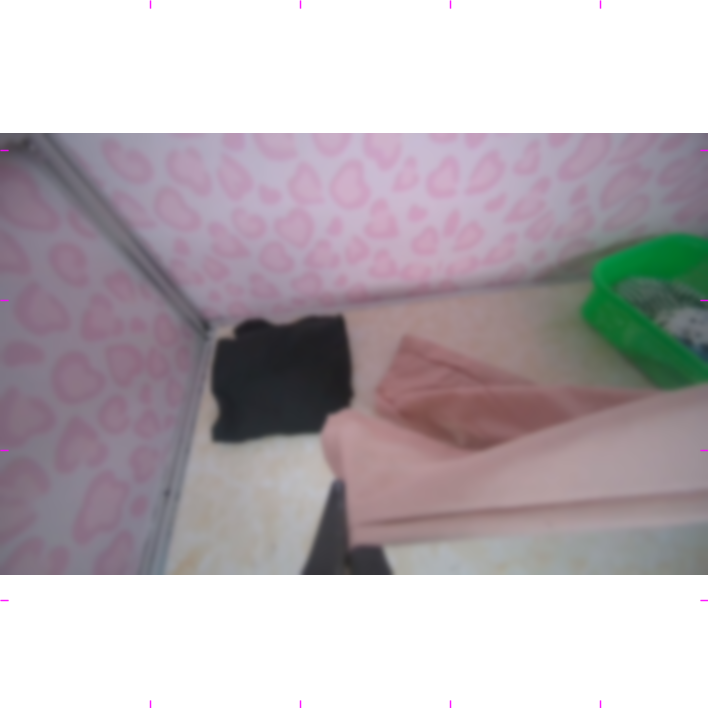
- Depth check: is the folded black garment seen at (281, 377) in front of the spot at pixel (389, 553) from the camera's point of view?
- No
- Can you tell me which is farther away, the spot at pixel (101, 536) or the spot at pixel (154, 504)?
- The spot at pixel (154, 504)
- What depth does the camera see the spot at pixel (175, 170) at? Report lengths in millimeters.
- About 387 mm
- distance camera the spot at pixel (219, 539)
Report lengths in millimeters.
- About 395 mm
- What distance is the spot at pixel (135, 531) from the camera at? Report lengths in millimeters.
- About 427 mm
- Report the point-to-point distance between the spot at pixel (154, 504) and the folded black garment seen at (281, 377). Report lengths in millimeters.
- About 325 mm
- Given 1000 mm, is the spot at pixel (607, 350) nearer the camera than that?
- Yes
